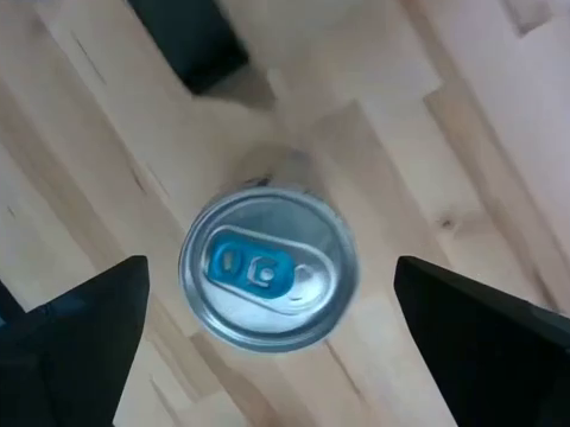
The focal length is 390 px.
Robot, how far are your fingertips from the canned beverage? (in cm) Reply in plain English.
Answer: Close to 0.8cm.
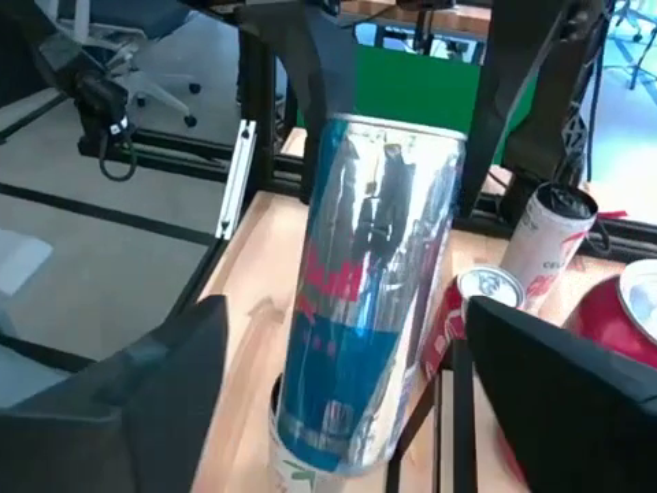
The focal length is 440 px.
Robot, how far are your fingertips from the blue can at (390, 162)? (in cm) Reply in plain English.
Answer: Close to 5.5cm.
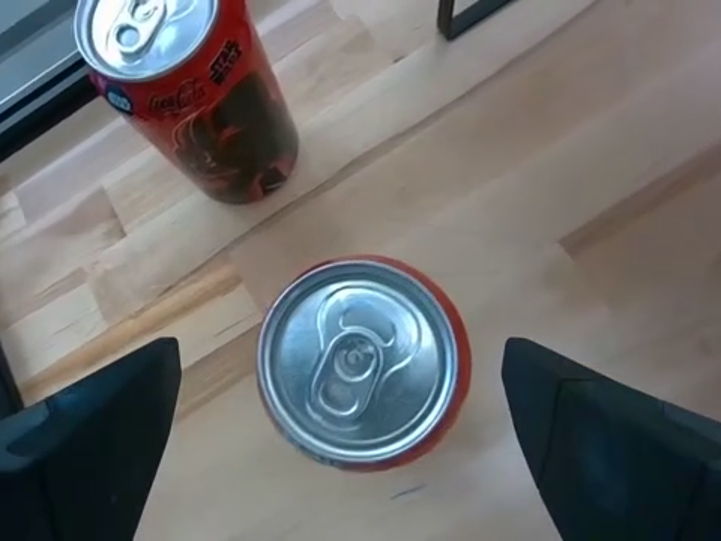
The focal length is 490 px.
Robot, how far are your fingertips from the can at (173, 53)? (in cm) Reply in plain English.
Answer: Close to 11.9cm.
